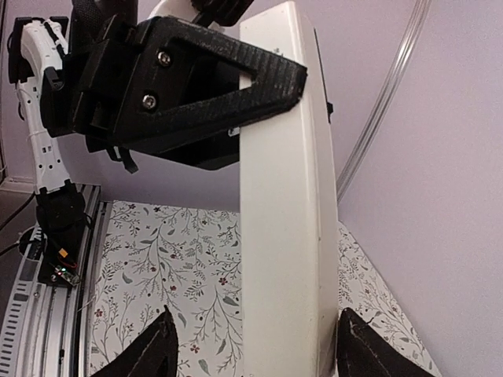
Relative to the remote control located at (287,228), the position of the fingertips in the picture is lower.
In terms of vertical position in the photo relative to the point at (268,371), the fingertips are further up.
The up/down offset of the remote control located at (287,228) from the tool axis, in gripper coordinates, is 4.0 centimeters up.
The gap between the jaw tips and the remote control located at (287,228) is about 4.2 centimeters.
